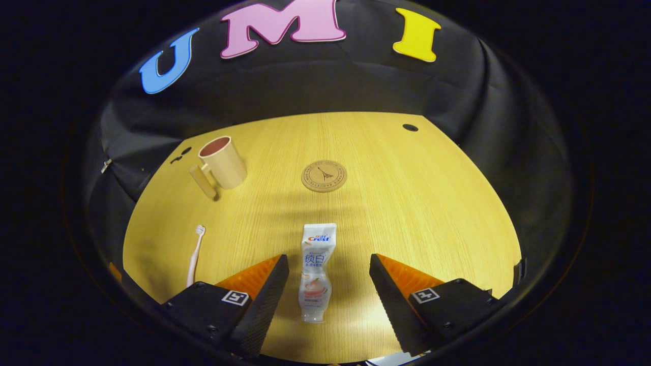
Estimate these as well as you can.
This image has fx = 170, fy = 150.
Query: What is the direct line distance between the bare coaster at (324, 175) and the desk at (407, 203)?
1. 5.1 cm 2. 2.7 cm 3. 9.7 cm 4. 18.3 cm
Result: 4.
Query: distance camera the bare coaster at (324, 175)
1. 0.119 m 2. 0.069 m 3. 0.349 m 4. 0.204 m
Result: 3.
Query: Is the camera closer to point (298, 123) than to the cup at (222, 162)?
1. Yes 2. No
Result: 2.
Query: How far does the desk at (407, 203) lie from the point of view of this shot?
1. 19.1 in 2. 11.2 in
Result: 2.
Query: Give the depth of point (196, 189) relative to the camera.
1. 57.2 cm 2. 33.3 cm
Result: 2.
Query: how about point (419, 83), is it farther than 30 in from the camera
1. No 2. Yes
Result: 1.
